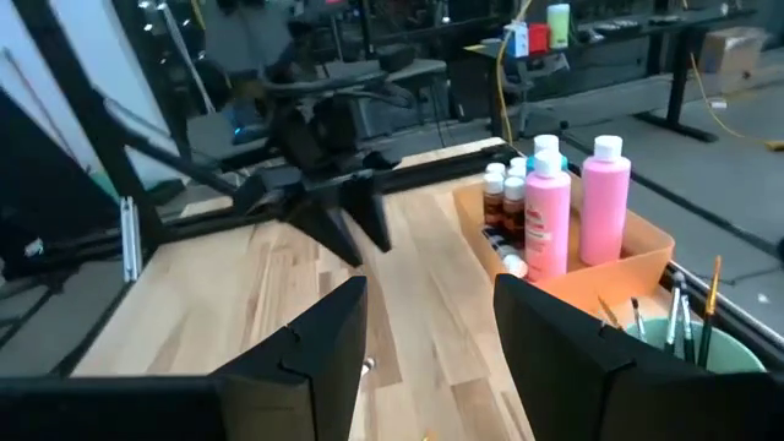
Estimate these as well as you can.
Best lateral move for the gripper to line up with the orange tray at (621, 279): right.
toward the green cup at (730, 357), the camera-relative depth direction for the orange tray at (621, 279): closer
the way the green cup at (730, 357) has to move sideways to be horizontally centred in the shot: left.
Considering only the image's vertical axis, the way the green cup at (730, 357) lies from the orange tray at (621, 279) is down.
